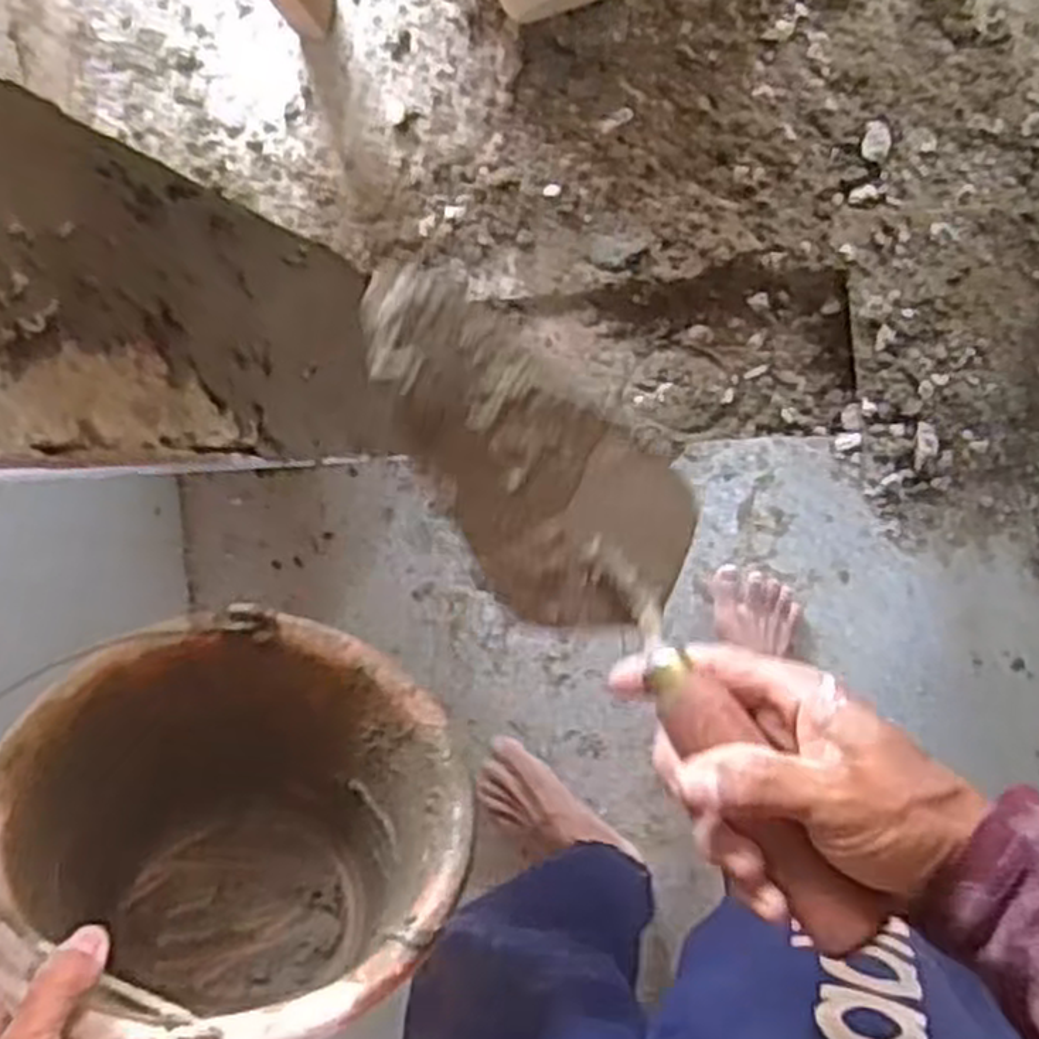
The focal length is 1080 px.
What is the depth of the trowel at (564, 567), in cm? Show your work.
Edge pixels: (419, 263), (836, 957)
True size: about 32.2 cm
Size in the image = sqrt((836 - 419)^2 + (957 - 263)^2) = 810 px
Depth = focal length * true size / size in the image = 1080 * 32.2 / 810 = 42.9 cm
